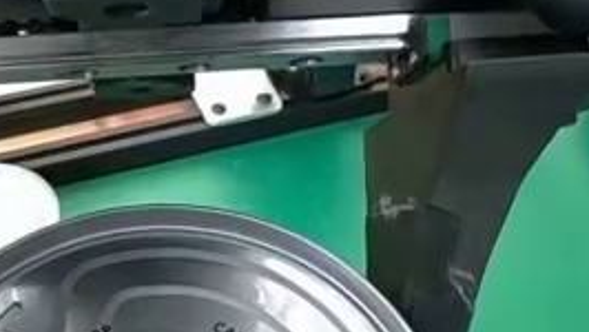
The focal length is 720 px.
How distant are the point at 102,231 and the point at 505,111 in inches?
2.66

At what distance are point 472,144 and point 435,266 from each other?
0.021m

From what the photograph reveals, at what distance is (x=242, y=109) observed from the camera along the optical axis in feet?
1.382

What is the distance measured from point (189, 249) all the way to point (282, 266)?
0.016m

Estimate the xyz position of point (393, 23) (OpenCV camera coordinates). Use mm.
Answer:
(15, -23, 122)

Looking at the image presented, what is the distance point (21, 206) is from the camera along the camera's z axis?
0.338 m

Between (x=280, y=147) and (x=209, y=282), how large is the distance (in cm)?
30.9

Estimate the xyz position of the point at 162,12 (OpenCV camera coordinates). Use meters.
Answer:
(-0.019, -0.022, 0.105)

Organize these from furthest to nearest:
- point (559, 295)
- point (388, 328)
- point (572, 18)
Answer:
point (559, 295)
point (388, 328)
point (572, 18)

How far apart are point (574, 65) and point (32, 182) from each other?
0.953ft

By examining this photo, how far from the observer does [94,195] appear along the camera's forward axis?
0.388 meters

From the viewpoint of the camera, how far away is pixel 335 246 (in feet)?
1.250

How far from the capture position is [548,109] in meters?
0.112

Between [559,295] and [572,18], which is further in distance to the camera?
[559,295]

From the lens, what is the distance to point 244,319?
118 mm

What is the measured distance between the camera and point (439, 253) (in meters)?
0.120

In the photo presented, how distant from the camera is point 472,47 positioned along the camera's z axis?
0.111 m

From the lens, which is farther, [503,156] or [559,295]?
[559,295]

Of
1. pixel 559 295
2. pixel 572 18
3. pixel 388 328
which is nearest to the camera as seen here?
pixel 572 18

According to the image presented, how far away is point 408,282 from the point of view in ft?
0.407

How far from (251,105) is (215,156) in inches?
1.42

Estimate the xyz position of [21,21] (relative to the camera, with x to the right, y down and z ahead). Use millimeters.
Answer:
(-42, -22, 109)
